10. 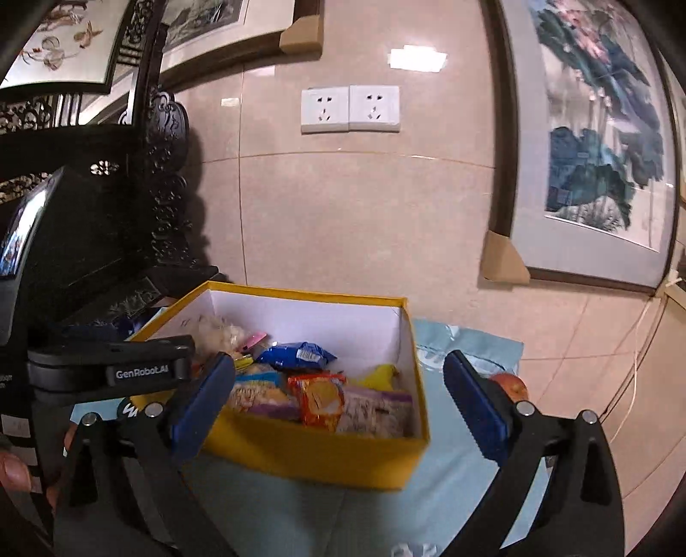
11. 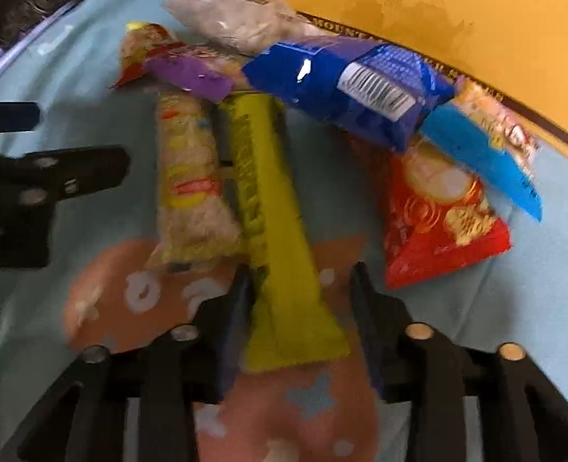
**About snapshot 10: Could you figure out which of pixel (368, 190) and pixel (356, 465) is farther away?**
Pixel (368, 190)

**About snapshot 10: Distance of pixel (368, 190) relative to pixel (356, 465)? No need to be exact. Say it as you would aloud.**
Four hundred two millimetres

